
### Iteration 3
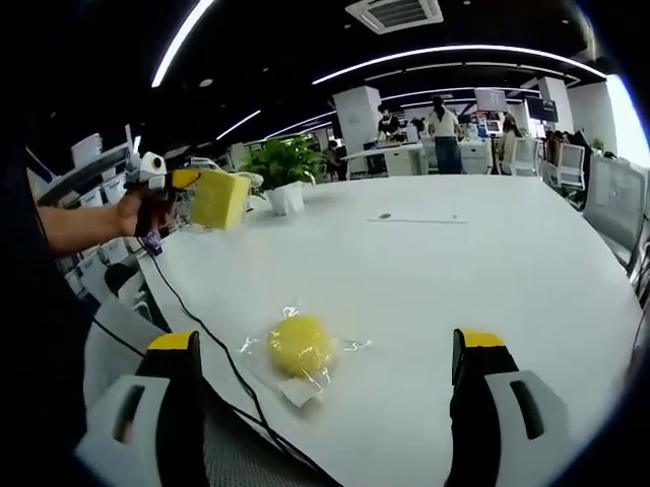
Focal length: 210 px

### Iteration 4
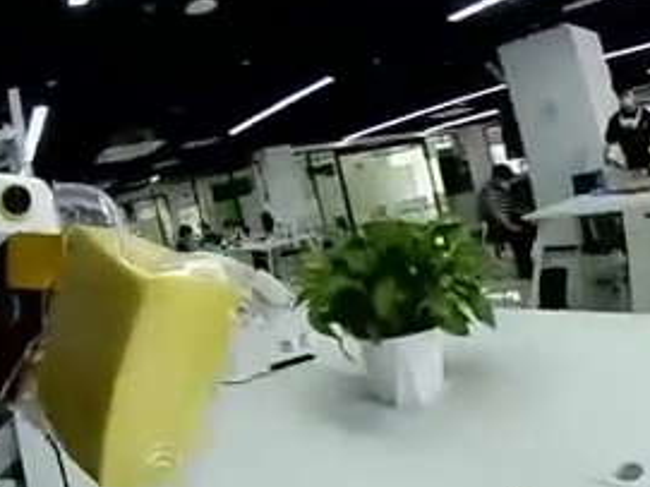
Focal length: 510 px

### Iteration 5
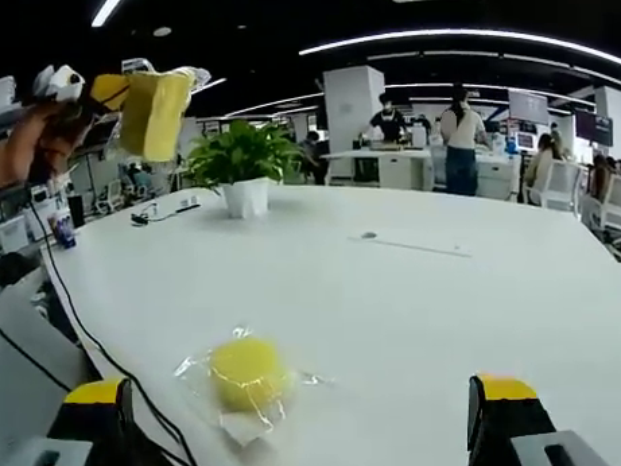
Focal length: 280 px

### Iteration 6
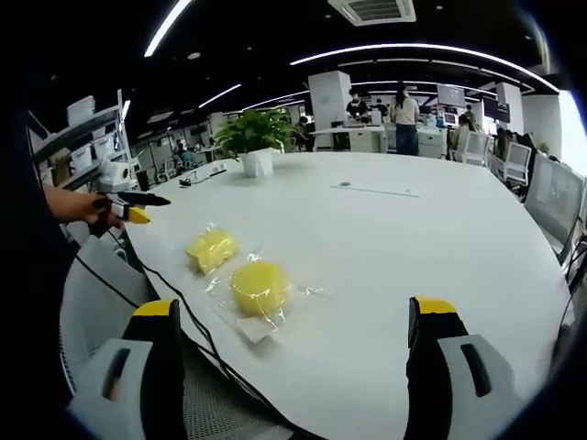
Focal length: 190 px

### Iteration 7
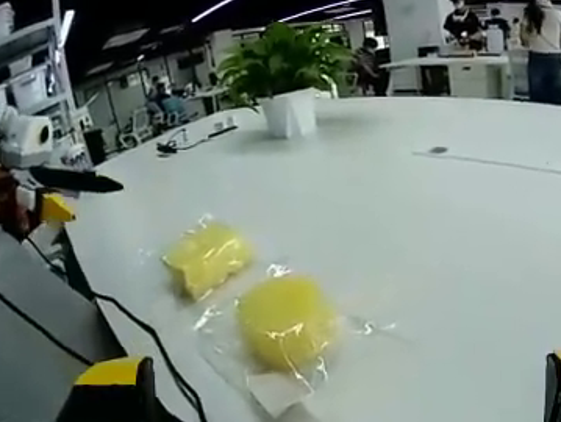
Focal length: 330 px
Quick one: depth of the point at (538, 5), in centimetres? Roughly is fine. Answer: About 156 centimeters.
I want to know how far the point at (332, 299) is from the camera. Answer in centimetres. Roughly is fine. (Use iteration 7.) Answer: About 31 centimeters.
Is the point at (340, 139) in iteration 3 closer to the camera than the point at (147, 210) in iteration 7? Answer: No.
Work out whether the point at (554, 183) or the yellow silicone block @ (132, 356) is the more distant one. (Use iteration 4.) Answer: The point at (554, 183).
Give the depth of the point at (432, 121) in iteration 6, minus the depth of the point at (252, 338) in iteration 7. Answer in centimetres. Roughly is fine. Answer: 344 centimeters.
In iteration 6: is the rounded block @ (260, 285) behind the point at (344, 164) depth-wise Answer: No.
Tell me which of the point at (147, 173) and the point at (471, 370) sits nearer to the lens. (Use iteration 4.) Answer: The point at (471, 370).
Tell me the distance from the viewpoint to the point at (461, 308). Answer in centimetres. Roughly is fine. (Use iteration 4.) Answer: About 82 centimeters.
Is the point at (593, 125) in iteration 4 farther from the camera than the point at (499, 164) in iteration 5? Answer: Yes.
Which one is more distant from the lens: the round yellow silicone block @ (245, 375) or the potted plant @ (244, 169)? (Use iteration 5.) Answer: The potted plant.
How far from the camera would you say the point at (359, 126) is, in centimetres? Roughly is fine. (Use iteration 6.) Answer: About 348 centimeters.
